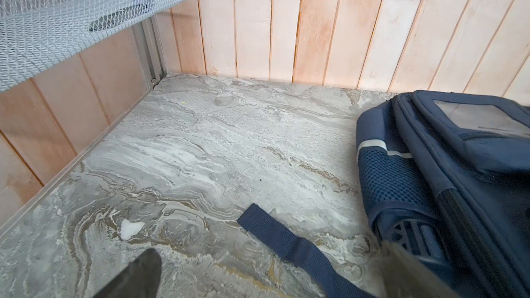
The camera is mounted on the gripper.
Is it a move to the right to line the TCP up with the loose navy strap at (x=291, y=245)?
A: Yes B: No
A: Yes
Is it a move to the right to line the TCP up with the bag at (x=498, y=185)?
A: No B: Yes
B: Yes
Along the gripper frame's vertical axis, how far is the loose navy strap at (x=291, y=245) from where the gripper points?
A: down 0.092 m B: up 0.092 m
A: down 0.092 m
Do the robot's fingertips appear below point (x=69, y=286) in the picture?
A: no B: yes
A: no
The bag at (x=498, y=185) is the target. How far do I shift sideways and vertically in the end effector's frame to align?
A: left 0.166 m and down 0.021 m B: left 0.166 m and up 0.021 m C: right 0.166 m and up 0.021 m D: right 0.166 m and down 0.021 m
D: right 0.166 m and down 0.021 m
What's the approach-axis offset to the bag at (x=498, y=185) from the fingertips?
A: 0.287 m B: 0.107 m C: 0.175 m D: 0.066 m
D: 0.066 m
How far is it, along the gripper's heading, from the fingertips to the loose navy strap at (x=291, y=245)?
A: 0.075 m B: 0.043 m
A: 0.075 m
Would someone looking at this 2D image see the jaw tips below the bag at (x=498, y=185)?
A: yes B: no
A: yes
